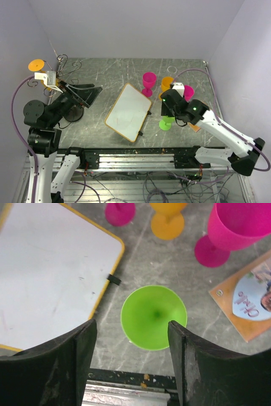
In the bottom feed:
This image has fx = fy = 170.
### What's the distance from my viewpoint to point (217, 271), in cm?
About 35.6cm

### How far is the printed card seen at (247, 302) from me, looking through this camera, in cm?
About 33.8cm

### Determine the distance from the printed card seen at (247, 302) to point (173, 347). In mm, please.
About 289mm

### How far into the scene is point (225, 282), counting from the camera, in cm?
About 34.7cm

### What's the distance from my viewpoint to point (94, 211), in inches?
About 15.9in

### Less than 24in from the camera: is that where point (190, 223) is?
Yes

